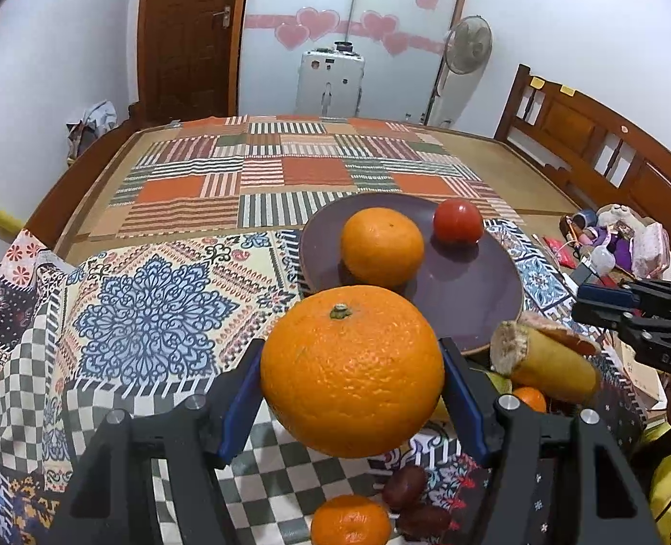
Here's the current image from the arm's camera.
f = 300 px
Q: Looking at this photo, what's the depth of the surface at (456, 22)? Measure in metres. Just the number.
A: 1.462
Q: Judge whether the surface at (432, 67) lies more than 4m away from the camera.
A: no
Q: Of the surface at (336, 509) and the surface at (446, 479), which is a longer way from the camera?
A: surface at (446, 479)
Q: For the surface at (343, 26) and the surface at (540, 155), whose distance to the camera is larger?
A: surface at (343, 26)
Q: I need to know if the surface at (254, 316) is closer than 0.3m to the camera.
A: yes
